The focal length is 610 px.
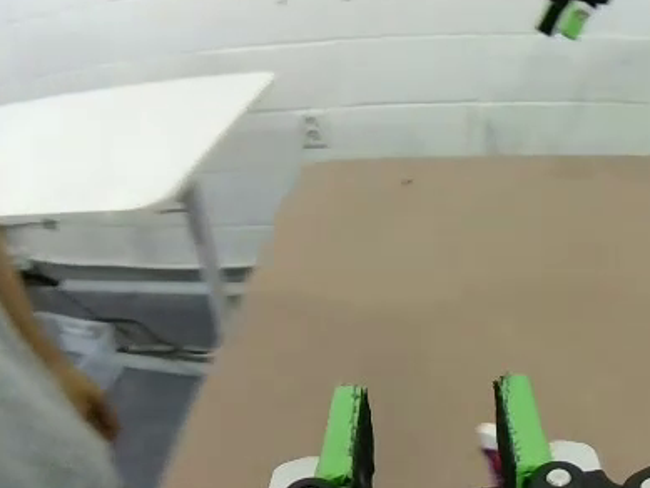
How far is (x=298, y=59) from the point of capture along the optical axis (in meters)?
1.687

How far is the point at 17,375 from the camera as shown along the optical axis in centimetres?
42.6

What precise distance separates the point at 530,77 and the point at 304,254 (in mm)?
1247

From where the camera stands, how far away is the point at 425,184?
0.688 metres

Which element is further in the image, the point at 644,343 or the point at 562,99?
the point at 562,99

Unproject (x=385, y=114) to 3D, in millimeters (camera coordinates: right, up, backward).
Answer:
(171, 378, -1736)

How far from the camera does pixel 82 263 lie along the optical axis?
90.61 inches

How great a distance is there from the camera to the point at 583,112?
1.600 metres

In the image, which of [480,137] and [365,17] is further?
[480,137]

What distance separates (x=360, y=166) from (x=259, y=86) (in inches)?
17.94

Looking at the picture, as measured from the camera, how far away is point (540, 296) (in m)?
0.492

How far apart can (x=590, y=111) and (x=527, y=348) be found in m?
1.379

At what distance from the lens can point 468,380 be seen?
42.6cm

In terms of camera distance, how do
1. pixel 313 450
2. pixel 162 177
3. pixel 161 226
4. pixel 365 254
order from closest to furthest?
pixel 313 450 → pixel 365 254 → pixel 162 177 → pixel 161 226

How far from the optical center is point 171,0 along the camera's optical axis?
5.406 ft

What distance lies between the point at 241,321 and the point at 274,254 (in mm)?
100

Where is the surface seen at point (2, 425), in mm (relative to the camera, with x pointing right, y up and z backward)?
(-241, -130, -390)

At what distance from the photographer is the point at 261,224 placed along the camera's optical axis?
2.052 metres

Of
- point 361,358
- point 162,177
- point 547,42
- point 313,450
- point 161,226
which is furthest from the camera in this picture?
point 161,226

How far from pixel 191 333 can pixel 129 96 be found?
0.975 meters

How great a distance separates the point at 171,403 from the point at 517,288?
4.658 feet

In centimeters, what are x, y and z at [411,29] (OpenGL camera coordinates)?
(22.7, 59.0, -158.0)
